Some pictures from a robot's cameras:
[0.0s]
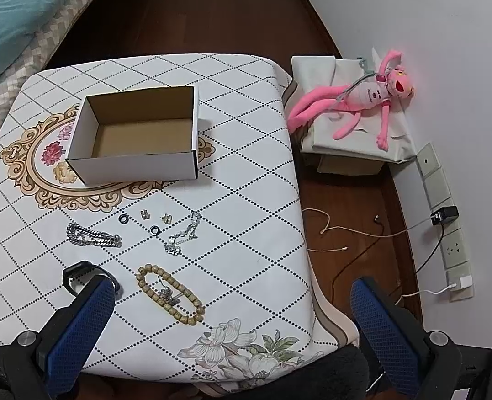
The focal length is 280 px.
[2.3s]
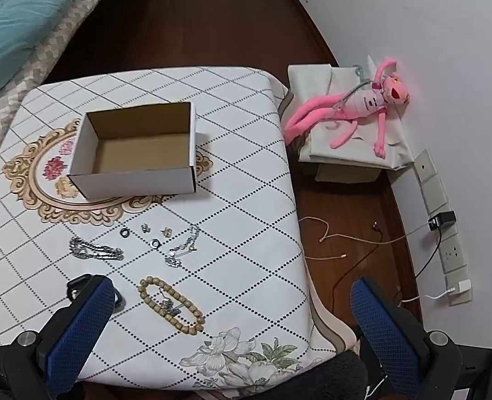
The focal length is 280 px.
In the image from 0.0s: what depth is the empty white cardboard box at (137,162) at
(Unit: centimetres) 34.1 cm
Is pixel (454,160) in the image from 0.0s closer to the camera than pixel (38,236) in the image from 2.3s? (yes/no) No
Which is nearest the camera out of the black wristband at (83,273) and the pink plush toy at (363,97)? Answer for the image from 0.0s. The black wristband
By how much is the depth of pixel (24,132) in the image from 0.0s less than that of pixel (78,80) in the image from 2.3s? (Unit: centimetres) 10.0 cm
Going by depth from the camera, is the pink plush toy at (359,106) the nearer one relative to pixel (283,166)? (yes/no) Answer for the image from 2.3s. No
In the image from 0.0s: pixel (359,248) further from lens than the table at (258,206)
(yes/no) Yes
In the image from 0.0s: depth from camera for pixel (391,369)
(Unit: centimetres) 7.1 cm
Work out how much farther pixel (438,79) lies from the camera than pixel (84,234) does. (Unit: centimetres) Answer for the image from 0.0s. 24.1 cm
